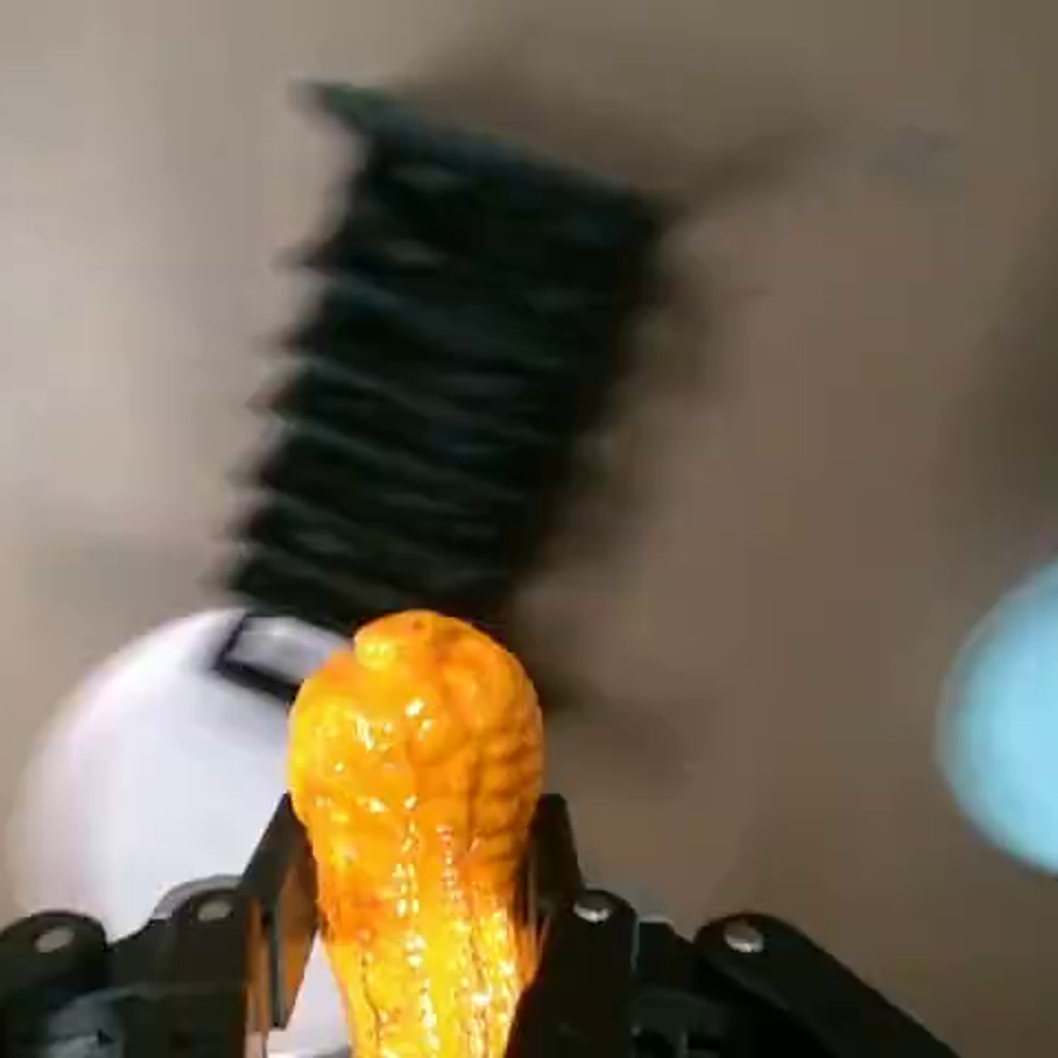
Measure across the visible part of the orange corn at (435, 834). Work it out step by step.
Physical span ~ 3.3 cm
Endpoints: (309, 834), (525, 834)
Apparent span = 525 - 309 = 216 px
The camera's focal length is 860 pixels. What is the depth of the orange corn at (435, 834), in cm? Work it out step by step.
Depth = focal length * physical span / apparent span = 860 * 3.3 / 216 = 13.1 cm
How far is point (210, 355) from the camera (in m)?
0.377
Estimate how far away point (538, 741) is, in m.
0.136
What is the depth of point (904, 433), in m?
0.350
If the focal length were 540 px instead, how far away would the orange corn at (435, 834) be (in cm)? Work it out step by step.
Depth = focal length * physical span / apparent span = 540 * 3.3 / 216 = 8.2 cm
